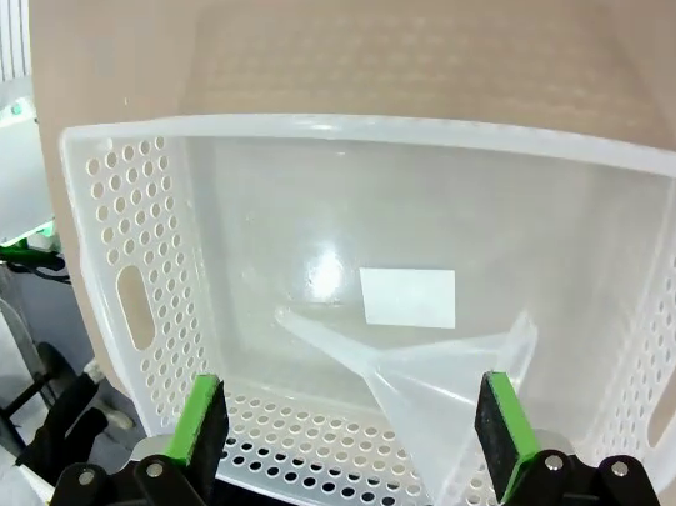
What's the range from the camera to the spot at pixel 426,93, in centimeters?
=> Estimated at 19.7 centimeters.
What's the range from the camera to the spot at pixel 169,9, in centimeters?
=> Estimated at 21.6 centimeters.
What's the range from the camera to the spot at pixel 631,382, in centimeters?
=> Estimated at 20.7 centimeters.
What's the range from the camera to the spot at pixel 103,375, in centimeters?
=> Estimated at 198.4 centimeters.
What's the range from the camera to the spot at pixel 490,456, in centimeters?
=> Estimated at 11.6 centimeters.
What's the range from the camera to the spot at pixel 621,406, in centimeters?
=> Estimated at 21.2 centimeters.
